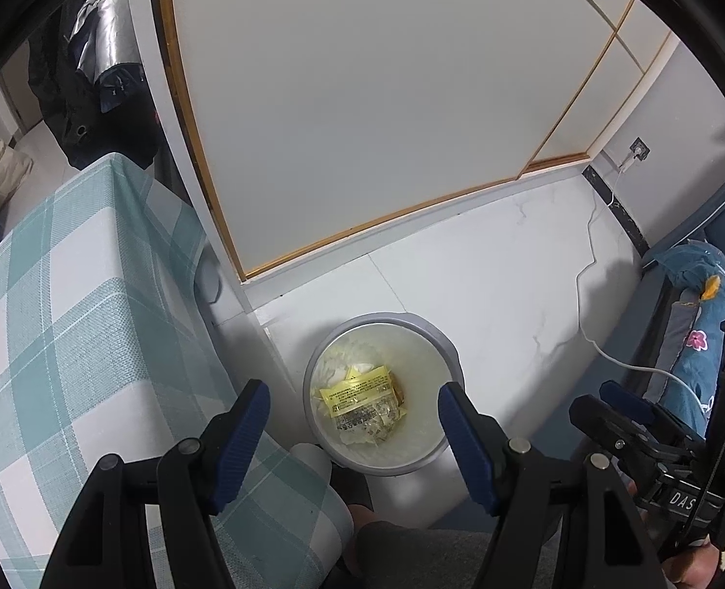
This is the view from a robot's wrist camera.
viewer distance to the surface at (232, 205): 13 in.
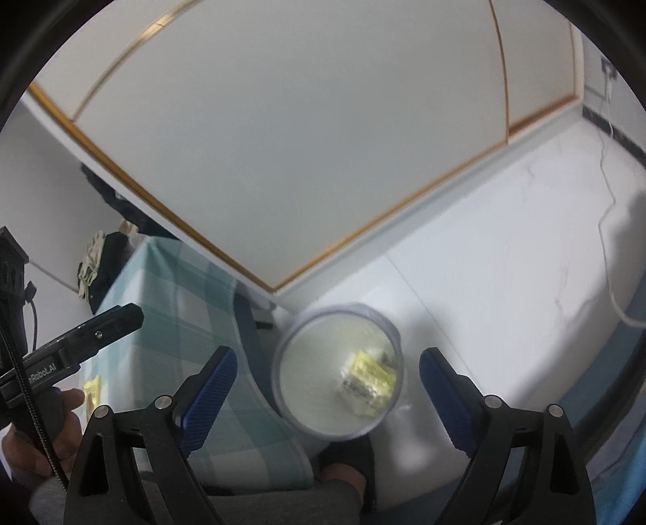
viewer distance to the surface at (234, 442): 10 in.
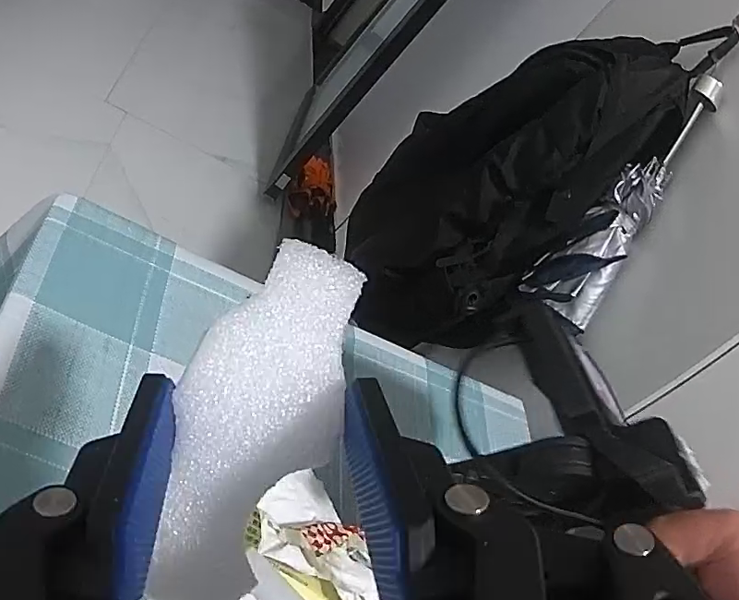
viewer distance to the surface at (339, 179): 49 in.
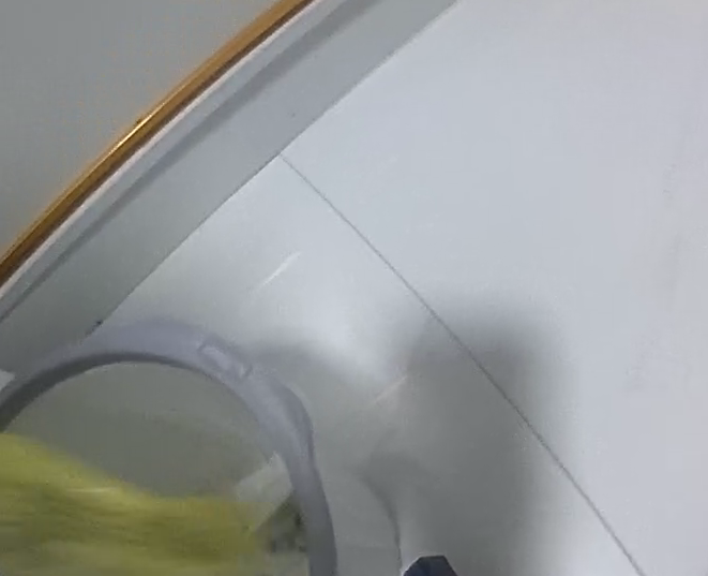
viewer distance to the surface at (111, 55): 15 in.
